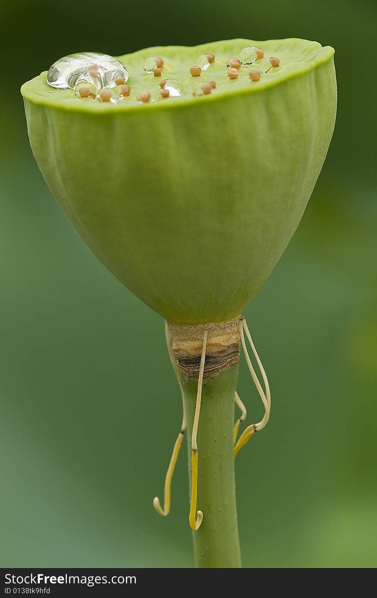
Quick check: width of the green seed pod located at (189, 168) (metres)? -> 0.042 m.
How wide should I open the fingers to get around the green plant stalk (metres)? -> 0.007 m.
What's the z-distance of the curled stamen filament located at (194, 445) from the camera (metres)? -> 0.168 m.
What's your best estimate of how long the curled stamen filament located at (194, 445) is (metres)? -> 0.034 m.
